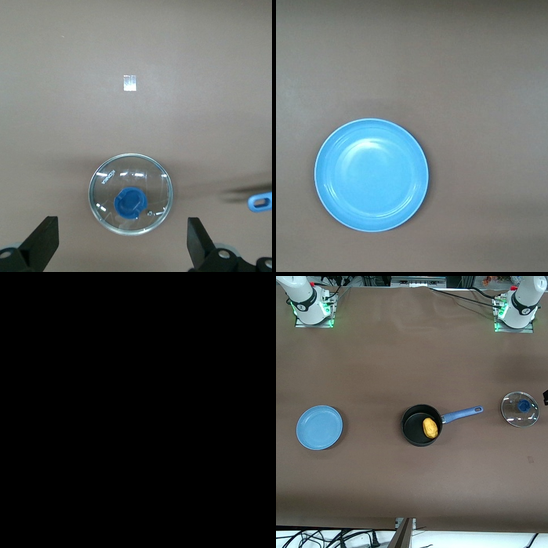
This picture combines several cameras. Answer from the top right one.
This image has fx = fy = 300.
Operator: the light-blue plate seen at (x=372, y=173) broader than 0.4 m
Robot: no
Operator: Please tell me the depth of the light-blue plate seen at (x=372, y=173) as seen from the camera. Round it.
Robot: 54 cm
